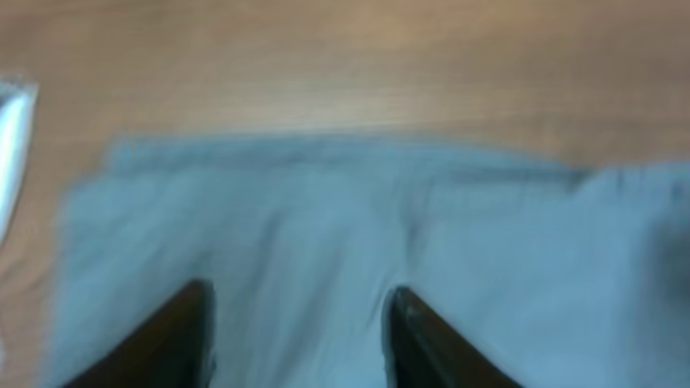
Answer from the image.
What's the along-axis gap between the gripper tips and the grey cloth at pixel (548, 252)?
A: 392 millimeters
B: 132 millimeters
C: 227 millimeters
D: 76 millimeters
C
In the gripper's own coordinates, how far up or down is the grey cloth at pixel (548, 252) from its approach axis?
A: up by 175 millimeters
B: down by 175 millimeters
B
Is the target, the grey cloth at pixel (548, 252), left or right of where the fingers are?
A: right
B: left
A
